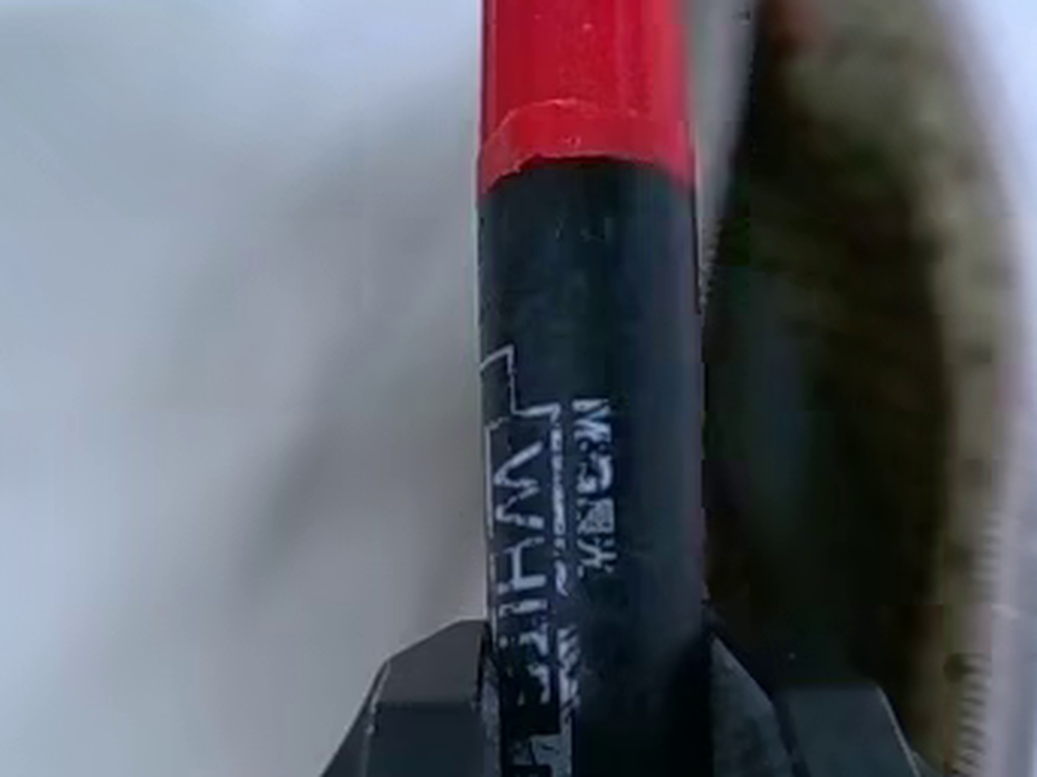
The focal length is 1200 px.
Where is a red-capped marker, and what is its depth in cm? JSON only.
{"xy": [572, 406], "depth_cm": 9.4}
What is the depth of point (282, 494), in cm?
20.7
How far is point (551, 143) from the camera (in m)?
0.099
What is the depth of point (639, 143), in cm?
10.0
